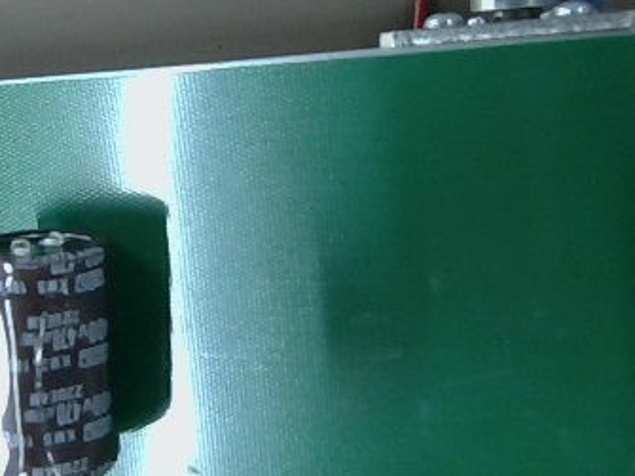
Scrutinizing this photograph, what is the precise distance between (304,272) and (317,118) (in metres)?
0.03

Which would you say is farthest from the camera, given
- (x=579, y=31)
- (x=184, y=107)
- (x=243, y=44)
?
(x=243, y=44)

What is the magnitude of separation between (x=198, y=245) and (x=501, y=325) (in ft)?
0.22

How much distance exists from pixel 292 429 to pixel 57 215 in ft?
0.24

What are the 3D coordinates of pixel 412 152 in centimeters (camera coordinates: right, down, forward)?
(1.9, -1.7, 17.7)

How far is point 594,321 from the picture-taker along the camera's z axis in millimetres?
176

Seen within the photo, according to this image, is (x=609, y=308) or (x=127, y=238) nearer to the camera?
(x=609, y=308)

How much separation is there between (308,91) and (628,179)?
64mm

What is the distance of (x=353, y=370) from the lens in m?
0.19

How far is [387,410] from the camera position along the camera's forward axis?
190mm

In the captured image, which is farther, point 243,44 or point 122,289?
point 243,44

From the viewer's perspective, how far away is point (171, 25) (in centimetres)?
25.1

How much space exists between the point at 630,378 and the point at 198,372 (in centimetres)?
9.1

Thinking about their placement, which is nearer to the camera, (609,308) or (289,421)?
(609,308)

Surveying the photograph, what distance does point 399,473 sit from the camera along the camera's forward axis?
7.56 inches

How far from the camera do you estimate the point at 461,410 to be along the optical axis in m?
0.19

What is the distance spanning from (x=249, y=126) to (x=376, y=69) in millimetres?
29

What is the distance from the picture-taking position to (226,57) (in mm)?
249

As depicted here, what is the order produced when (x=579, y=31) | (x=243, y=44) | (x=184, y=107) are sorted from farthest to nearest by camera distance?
(x=243, y=44), (x=184, y=107), (x=579, y=31)

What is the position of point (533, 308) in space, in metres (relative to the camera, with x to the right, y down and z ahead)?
(0.043, 0.014, 0.178)

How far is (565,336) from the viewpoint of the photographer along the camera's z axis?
0.583ft

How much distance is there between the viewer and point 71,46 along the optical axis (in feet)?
0.85

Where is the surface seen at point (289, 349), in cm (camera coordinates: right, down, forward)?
(-0.6, 2.4, 19.3)
